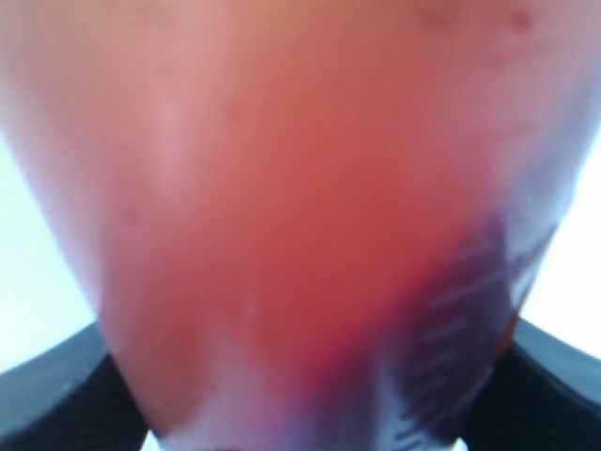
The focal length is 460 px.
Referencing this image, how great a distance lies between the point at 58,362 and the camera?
77mm

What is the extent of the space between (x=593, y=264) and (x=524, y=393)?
1.202ft

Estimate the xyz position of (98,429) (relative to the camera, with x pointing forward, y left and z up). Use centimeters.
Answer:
(7.8, 3.4, -3.8)

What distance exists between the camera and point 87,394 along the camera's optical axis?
0.074m

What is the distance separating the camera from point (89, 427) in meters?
0.075

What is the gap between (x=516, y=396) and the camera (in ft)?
0.263

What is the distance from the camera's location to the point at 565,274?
0.407 meters

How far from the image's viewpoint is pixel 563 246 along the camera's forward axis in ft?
1.346

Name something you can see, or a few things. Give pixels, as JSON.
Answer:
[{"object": "bottle", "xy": [300, 216]}]

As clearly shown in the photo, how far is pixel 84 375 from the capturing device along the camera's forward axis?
74mm

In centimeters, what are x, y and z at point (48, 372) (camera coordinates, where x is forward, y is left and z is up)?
(7.4, 4.0, -2.6)

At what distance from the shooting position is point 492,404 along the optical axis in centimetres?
8.7
